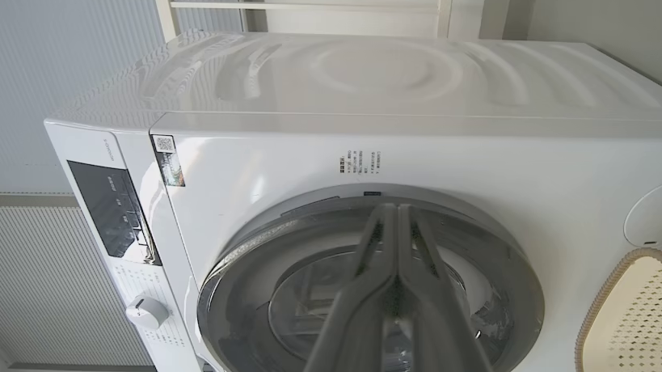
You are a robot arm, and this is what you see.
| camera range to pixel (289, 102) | 48.4 cm |
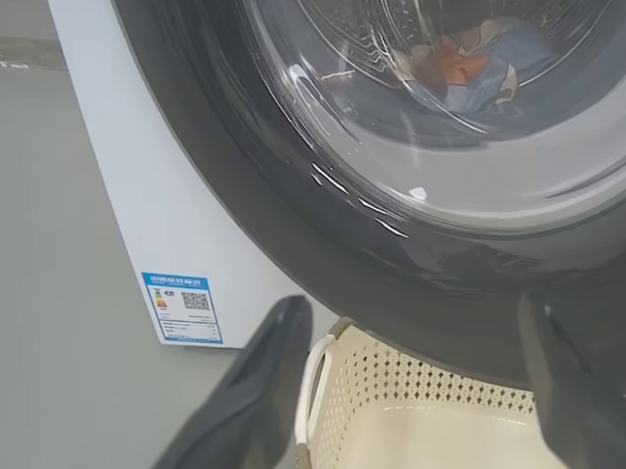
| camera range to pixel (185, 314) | 61.2 cm |
